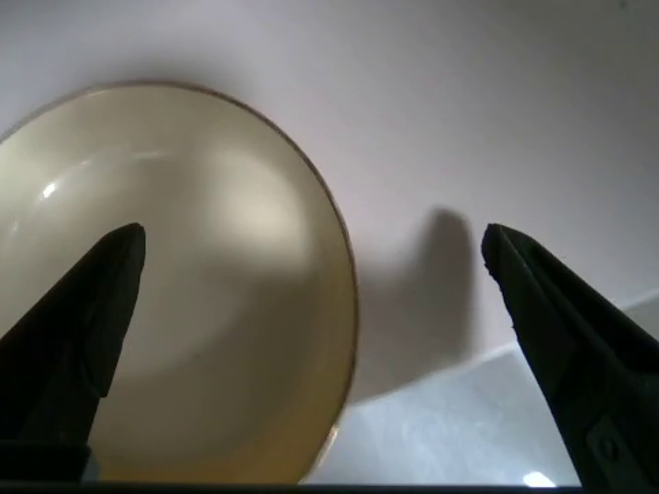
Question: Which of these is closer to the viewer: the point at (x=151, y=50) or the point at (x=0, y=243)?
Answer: point at (x=0, y=243)

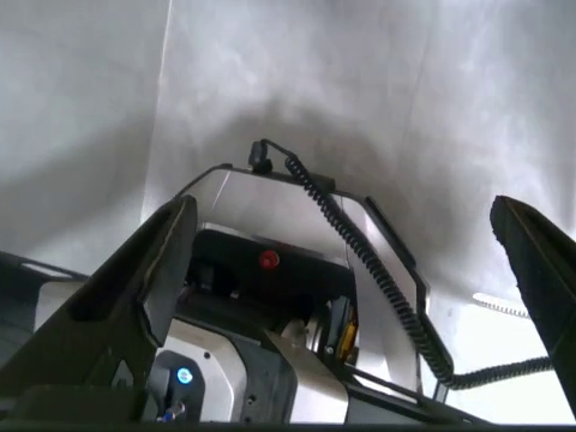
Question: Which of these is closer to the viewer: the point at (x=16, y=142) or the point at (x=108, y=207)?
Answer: point at (x=16, y=142)

